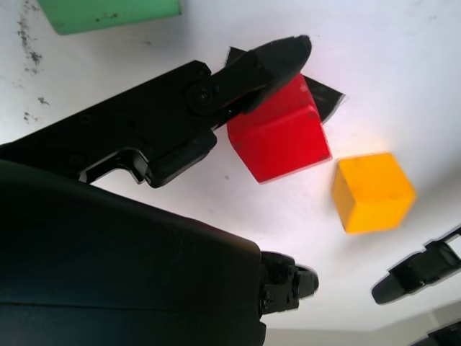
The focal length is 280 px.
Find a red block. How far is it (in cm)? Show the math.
Position in the image: (278, 135)
Endpoints: (238, 154), (318, 114)
Apparent size = sqrt((318 - 238)^2 + (154 - 114)^2) = 89 px
Real size: about 4.8 cm
Distance from the camera = focal length * real size / apparent size = 280 * 4.8 / 89 = 15.1 cm
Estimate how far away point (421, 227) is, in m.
0.354
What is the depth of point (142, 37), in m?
0.155
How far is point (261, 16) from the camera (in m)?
0.151
